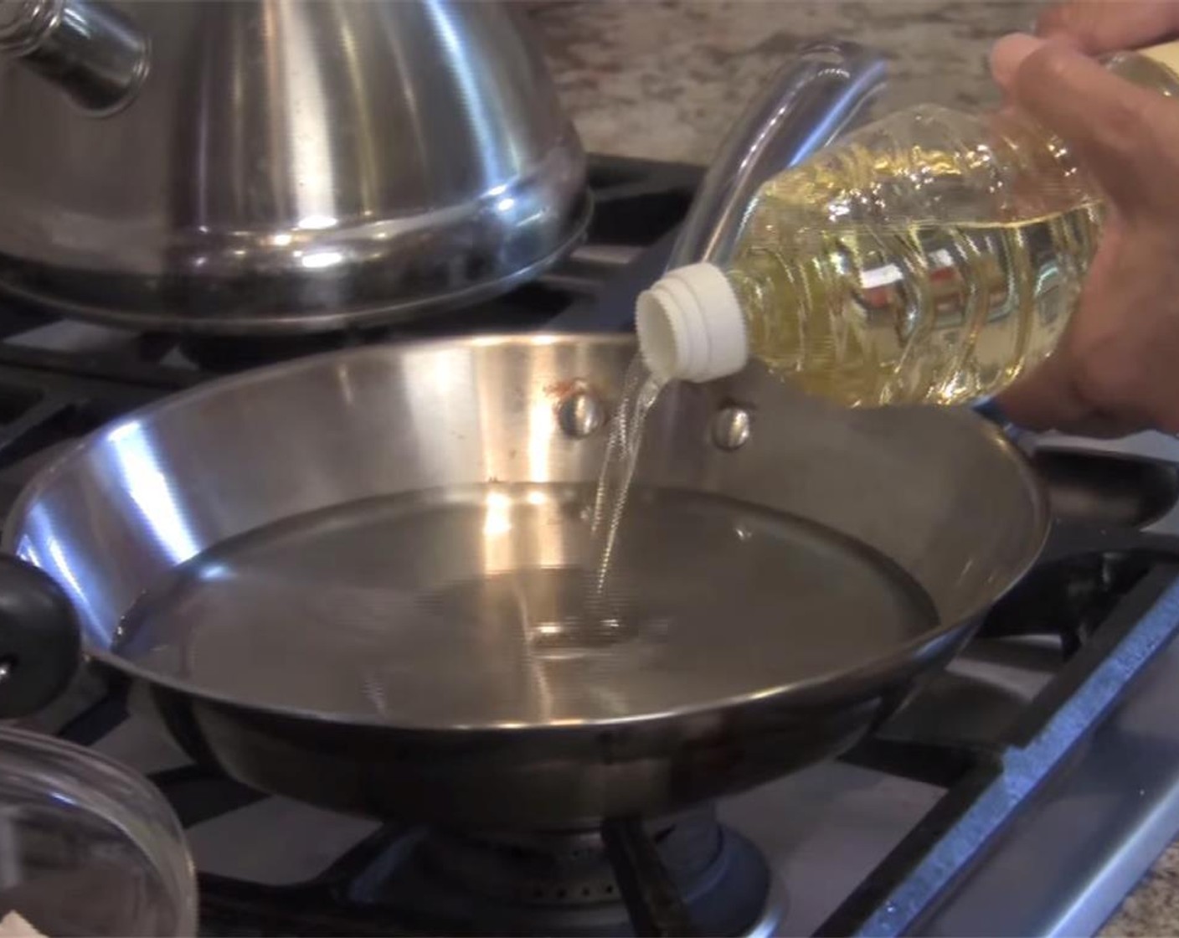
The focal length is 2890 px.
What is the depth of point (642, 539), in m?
0.907
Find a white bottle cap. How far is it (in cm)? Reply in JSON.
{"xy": [691, 326], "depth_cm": 80.0}
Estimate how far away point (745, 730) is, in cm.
71.0
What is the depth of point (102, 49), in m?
0.935
